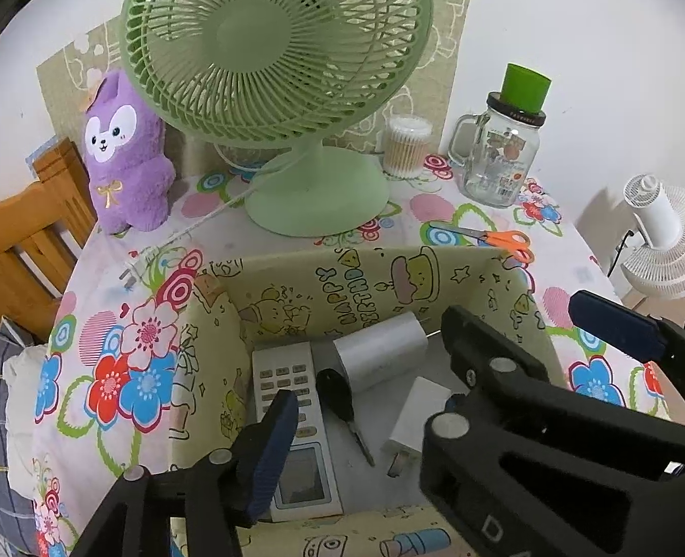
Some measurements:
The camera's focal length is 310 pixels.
How much further away from here is the key located at (336, 392) than the surface at (587, 296)? Reply in plain English.
8.7 centimetres.
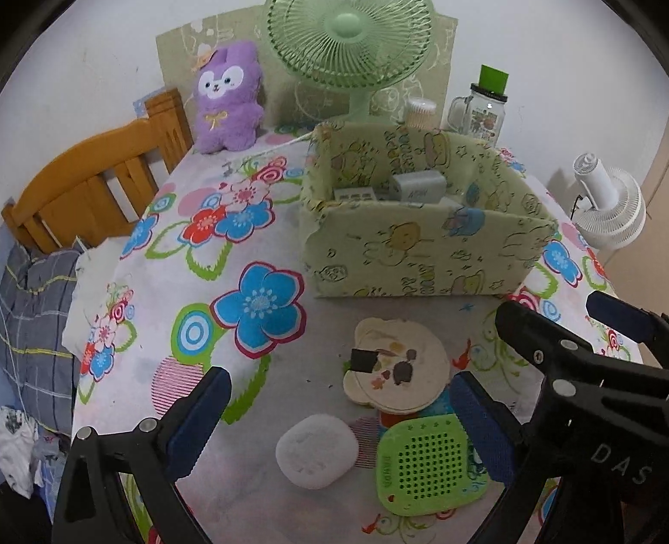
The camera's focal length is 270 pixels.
How much further away from here is the surface at (194, 149) than the tablecloth located at (250, 233)? Reply in plain English.
17.3 centimetres.
